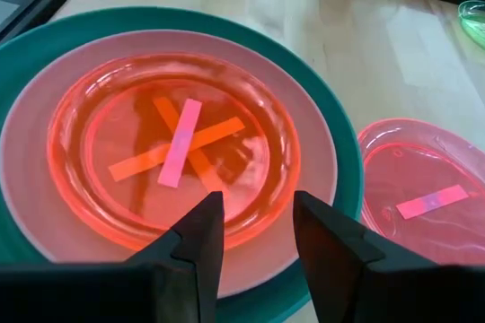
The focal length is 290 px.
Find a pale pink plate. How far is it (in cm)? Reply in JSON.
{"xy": [58, 233], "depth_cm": 14.0}
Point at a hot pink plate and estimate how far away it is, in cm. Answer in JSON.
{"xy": [439, 206], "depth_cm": 23.6}
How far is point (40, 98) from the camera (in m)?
0.169
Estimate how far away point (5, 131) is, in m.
0.152
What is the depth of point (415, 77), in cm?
33.6
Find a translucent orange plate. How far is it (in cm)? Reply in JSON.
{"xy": [114, 125], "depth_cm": 19.4}
